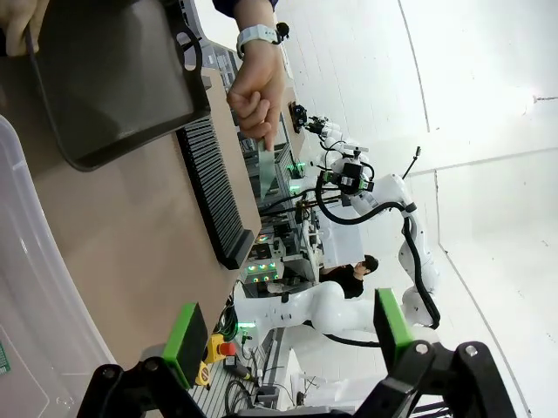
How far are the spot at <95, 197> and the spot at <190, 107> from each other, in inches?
Approximately 14 in
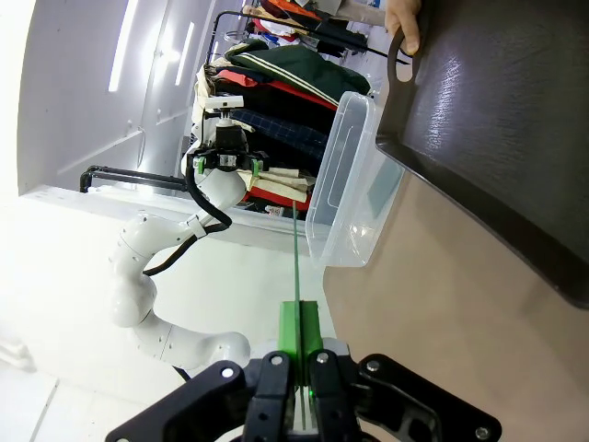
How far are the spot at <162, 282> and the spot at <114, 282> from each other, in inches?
Approximately 48 in
